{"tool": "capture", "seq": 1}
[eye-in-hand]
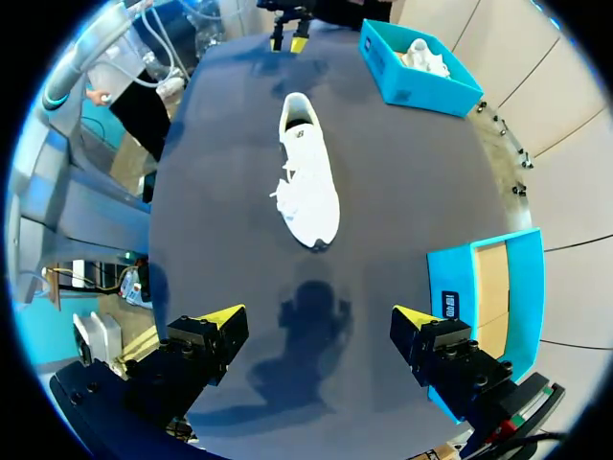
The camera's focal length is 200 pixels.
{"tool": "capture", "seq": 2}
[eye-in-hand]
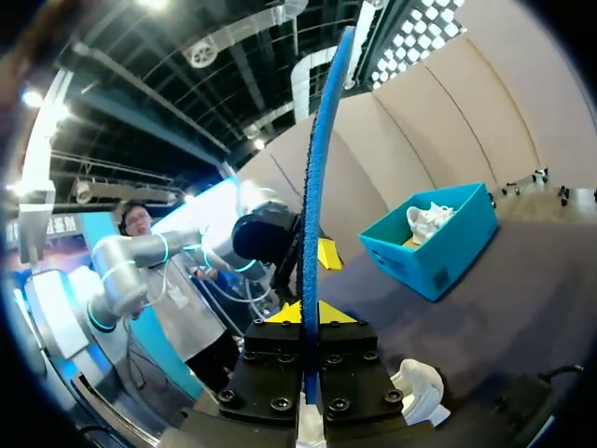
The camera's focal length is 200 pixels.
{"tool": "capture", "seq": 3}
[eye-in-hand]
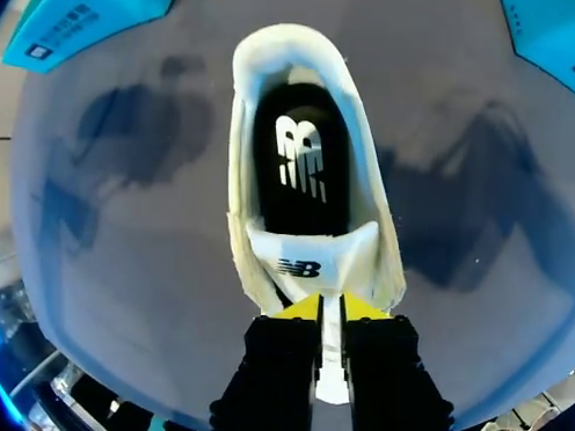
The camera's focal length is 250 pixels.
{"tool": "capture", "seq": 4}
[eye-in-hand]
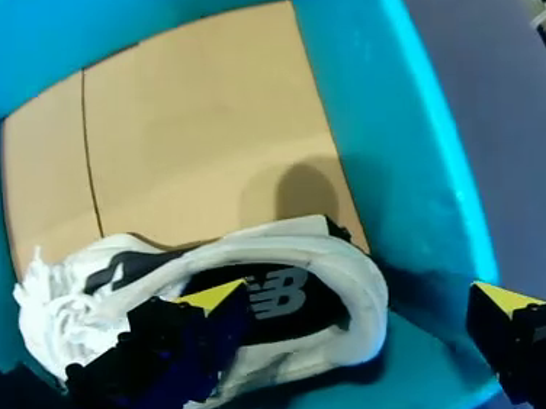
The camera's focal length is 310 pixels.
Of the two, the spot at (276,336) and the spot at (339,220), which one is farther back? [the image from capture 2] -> The spot at (339,220)
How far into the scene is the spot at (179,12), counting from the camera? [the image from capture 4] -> 217 millimetres
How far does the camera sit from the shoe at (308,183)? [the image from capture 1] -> 317 millimetres
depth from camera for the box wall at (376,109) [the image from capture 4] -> 139 millimetres
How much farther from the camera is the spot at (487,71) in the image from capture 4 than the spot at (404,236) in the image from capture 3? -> 37 millimetres
